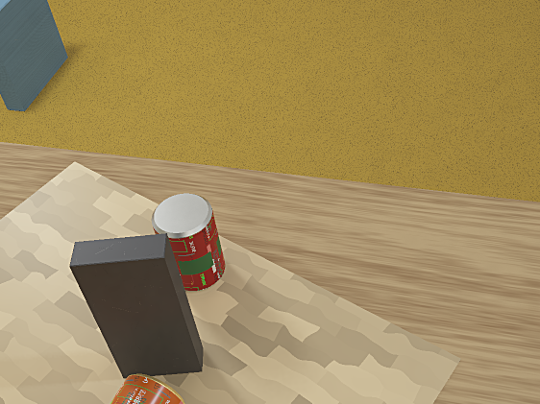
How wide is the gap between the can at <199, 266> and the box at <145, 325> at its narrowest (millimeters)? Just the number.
85
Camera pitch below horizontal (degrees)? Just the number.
45
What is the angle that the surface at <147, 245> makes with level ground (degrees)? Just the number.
0
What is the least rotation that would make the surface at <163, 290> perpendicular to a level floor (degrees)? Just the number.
0
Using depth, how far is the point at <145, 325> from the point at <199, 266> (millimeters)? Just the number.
136
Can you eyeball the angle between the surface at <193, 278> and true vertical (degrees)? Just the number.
0
